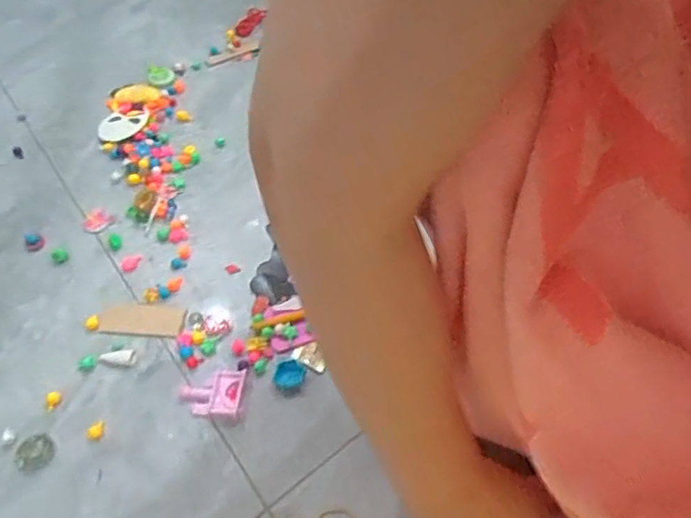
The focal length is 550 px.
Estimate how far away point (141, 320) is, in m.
0.53
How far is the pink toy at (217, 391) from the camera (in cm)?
48.7
